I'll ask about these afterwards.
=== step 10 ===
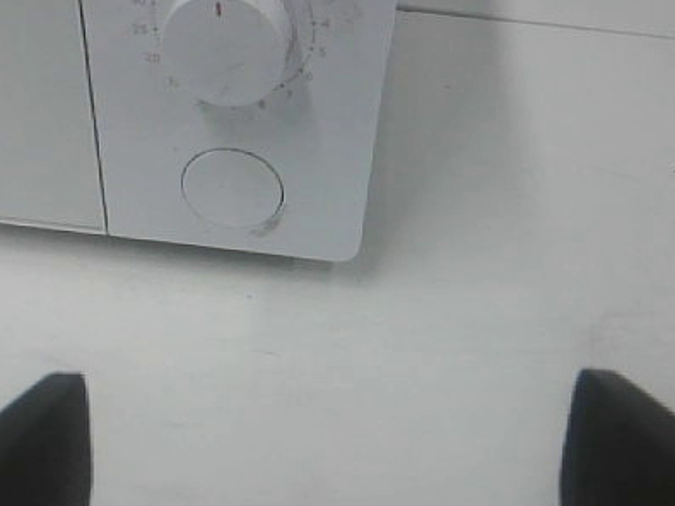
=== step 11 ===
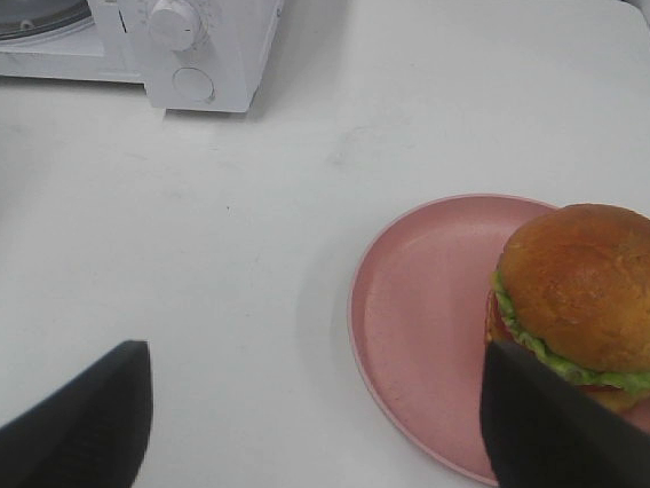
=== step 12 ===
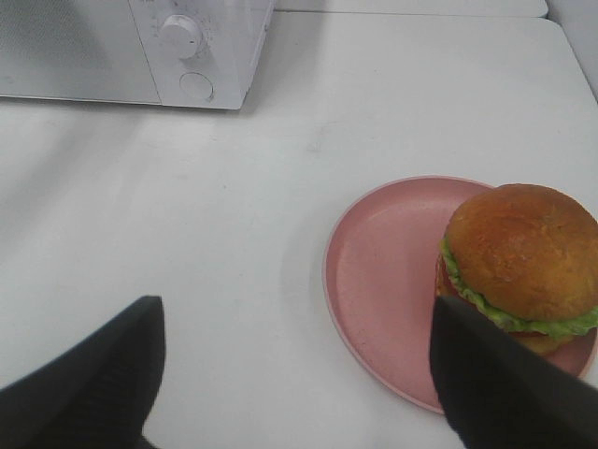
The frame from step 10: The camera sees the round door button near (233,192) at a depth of 0.297 meters.
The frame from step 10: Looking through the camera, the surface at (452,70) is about 0.470 meters away.
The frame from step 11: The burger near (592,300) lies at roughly 0.285 meters from the camera.
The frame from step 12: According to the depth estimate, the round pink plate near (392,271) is 0.387 meters from the camera.
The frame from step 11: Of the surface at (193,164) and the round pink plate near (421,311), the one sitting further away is the surface at (193,164).
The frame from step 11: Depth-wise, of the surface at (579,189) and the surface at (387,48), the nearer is the surface at (579,189).
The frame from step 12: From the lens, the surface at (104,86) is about 0.521 meters away.
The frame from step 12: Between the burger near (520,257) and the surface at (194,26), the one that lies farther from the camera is the surface at (194,26).
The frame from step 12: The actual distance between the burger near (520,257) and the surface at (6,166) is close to 0.497 meters.
